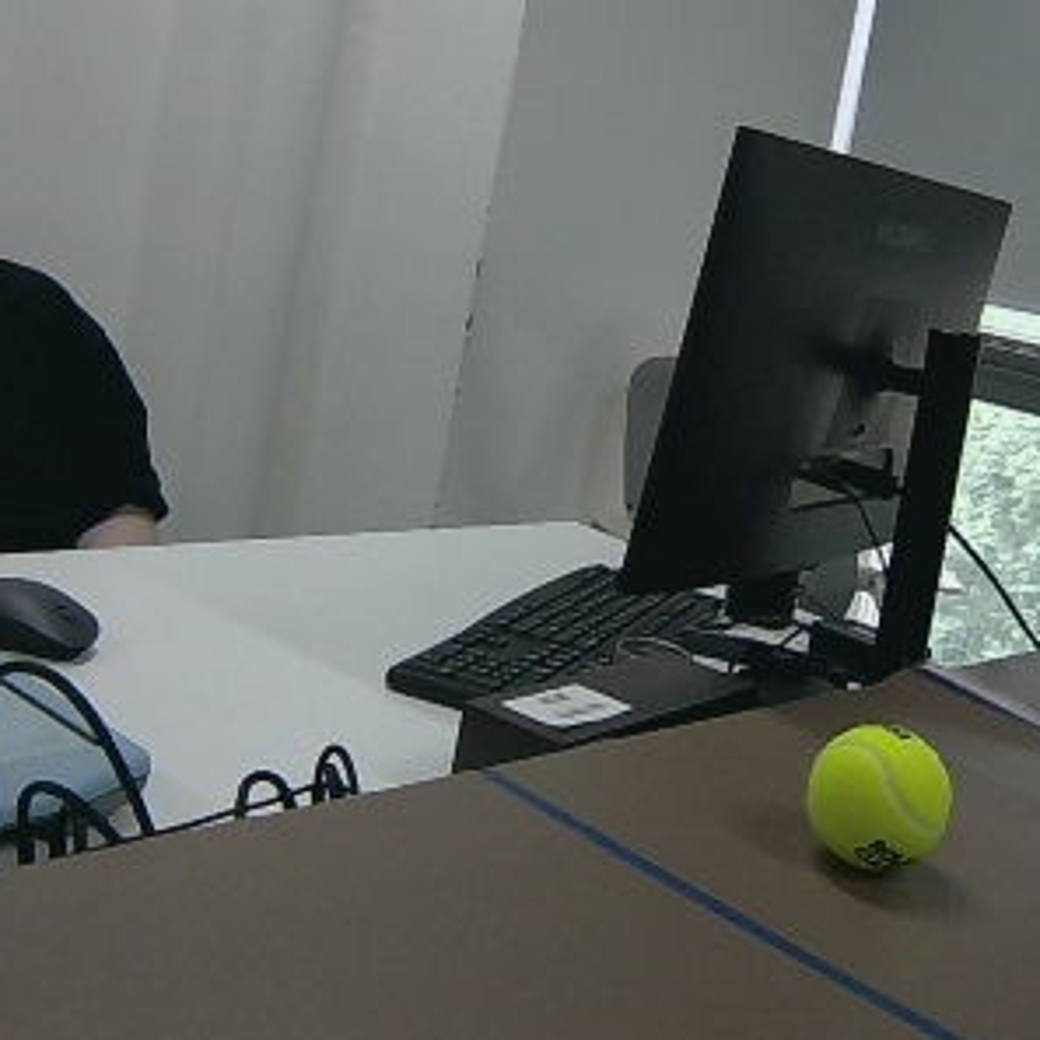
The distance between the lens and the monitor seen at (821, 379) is 48in.
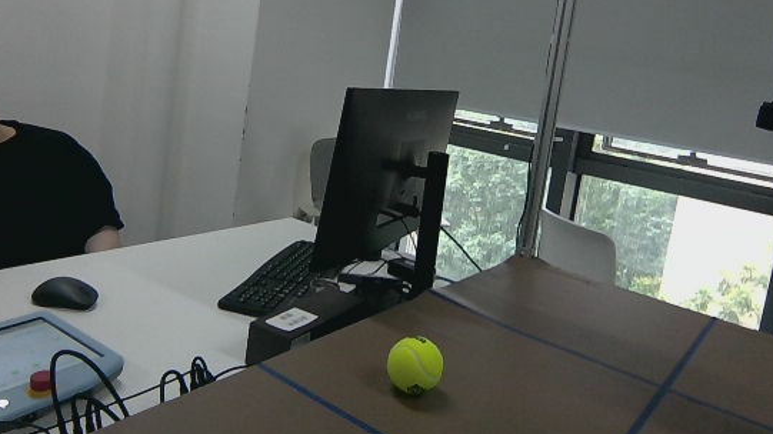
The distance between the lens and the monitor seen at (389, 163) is 49in.
